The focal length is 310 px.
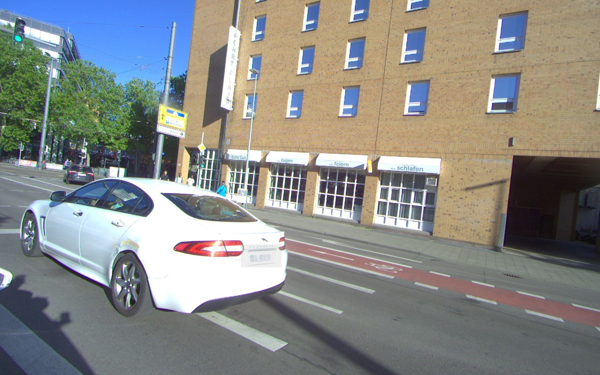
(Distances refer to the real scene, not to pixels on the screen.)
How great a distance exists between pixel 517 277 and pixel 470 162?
21.9 ft

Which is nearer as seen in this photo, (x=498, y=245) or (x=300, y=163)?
(x=498, y=245)

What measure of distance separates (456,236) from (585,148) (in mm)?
6076

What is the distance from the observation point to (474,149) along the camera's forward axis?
1481 cm

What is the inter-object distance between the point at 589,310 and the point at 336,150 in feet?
44.8

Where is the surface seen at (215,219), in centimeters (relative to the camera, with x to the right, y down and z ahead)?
(-96, 25, 347)

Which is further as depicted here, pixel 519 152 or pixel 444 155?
pixel 444 155

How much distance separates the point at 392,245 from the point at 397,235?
11.4ft

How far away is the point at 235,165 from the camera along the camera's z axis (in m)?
23.6

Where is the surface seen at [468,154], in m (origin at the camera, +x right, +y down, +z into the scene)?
(8.12, -1.91, 14.93)

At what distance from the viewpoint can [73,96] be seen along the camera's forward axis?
5417 centimetres

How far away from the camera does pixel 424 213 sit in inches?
637

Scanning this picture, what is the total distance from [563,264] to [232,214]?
14.6 m

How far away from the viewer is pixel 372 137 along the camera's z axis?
17.5 meters

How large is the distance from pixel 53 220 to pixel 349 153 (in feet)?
50.6

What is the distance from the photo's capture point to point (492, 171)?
567 inches

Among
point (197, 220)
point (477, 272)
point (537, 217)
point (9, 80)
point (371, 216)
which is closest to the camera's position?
point (197, 220)

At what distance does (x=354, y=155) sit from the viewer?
1794 centimetres

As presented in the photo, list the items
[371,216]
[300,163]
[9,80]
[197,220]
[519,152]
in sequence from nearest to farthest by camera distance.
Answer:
[197,220]
[519,152]
[371,216]
[300,163]
[9,80]

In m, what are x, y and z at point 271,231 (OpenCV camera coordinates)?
(-0.35, 0.40, 3.63)

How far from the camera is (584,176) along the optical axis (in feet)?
58.1

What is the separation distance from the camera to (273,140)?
69.1 feet
